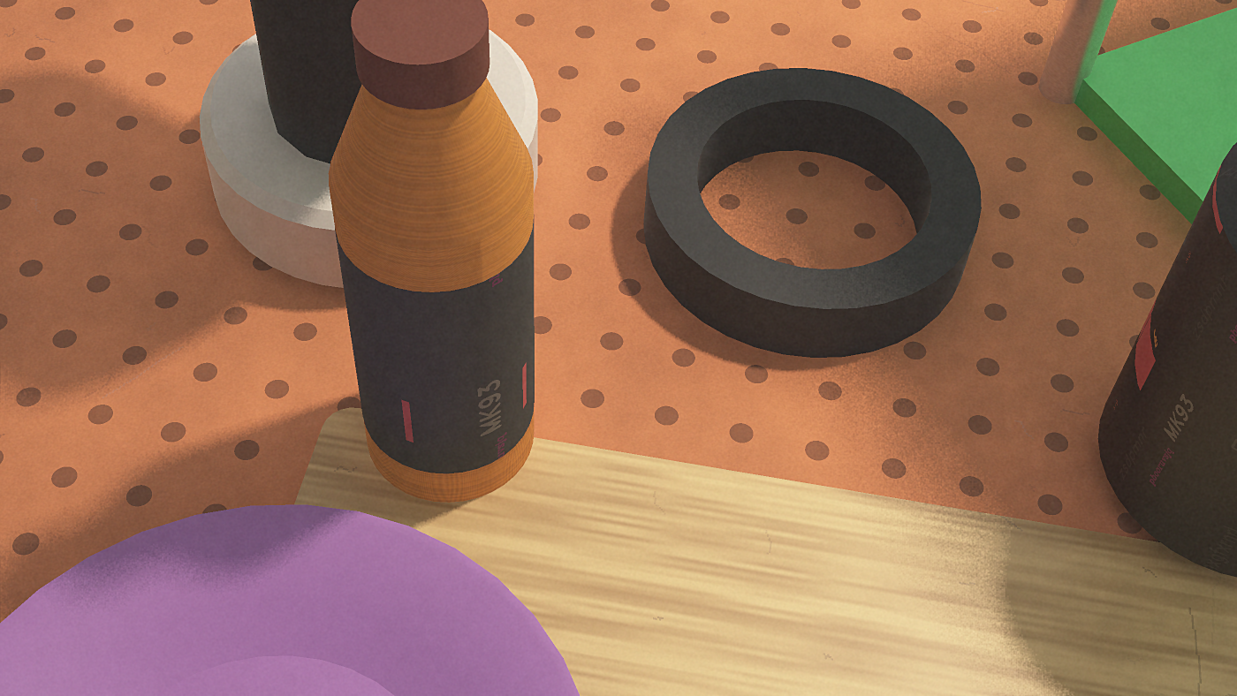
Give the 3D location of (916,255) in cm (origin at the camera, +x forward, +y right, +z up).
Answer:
(48.7, 9.3, 2.9)

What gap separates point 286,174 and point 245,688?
6.32 inches

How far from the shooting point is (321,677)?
0.412 m

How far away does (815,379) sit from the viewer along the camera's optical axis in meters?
0.486

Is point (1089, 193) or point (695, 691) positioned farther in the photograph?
point (1089, 193)

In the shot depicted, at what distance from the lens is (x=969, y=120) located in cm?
56.1

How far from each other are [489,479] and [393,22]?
0.153 metres

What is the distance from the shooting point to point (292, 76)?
1.515 ft

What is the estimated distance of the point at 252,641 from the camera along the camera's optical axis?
0.416 meters

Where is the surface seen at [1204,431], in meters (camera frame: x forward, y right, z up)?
(0.409, 0.153, -0.022)

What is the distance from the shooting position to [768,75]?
53.6cm

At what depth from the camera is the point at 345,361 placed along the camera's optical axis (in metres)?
0.483

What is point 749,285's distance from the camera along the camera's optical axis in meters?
0.477

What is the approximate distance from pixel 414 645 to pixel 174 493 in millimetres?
91

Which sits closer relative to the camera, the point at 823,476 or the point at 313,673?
the point at 313,673

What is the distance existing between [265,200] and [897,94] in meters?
0.214

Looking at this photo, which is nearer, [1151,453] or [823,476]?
[1151,453]
